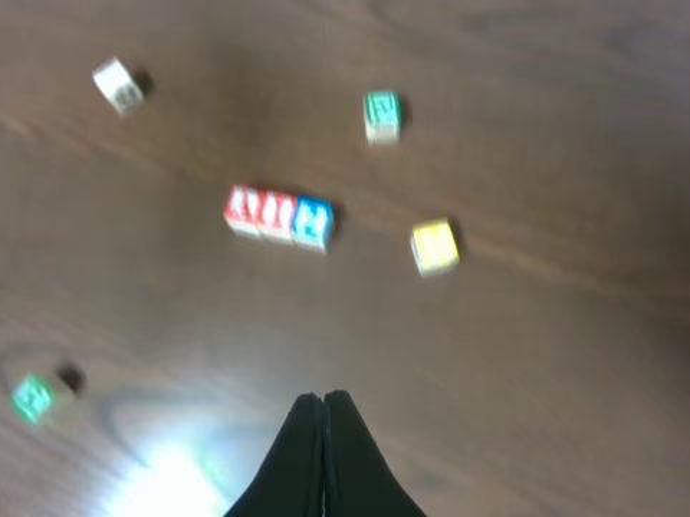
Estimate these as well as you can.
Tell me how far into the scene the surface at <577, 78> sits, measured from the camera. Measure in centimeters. 46.3
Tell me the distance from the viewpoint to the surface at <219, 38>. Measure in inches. 19.3
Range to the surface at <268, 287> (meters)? 0.414
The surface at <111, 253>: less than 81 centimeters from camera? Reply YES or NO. YES
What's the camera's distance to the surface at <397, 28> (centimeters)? 48.6
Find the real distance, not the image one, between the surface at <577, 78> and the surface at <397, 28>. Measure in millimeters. 184
